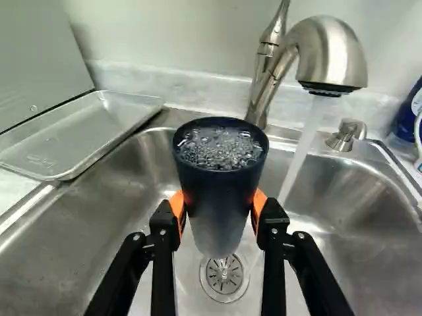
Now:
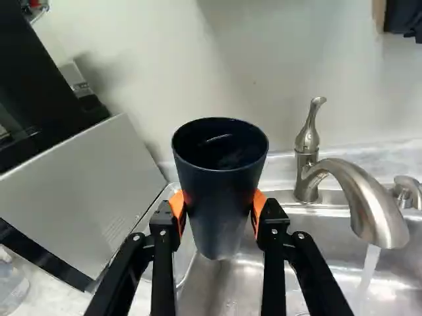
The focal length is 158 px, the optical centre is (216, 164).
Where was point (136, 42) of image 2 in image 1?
out of view
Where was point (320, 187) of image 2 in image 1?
[270, 120]
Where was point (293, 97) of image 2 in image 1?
out of view
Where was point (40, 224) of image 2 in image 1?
out of view
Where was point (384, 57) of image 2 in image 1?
out of view
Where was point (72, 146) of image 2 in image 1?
out of view
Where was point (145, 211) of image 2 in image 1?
[51, 108]
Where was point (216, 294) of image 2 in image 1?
[131, 219]
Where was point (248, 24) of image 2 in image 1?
out of view
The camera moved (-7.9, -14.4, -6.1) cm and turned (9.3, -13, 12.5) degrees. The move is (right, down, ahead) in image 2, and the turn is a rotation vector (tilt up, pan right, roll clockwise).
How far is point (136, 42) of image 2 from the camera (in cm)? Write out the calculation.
Same point in image 1: out of view, so can't triangulate
Depth ~ 41.1 cm
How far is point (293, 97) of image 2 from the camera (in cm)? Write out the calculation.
Same point in image 1: out of view, so can't triangulate
Depth ~ 38.8 cm
